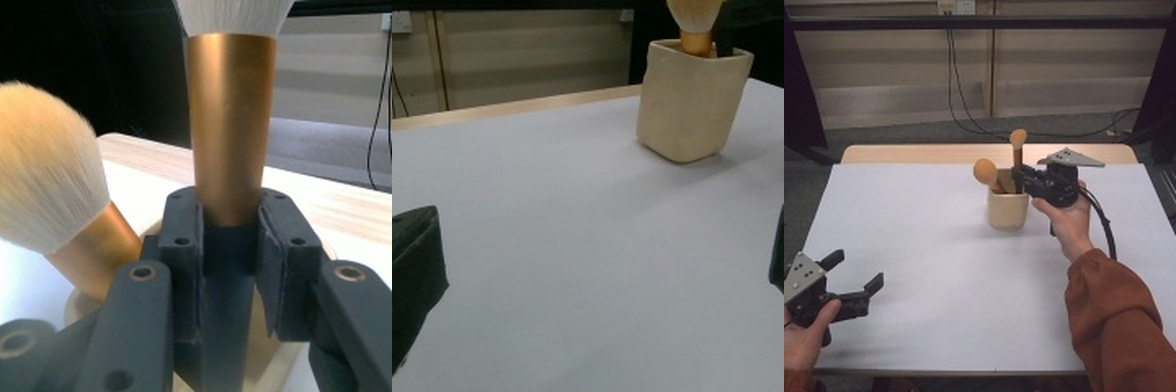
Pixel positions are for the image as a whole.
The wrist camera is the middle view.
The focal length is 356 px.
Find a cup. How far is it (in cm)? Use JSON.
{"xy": [691, 101], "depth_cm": 33.0}
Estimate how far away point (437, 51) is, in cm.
137.4
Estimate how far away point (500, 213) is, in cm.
28.8
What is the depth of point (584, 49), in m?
1.718
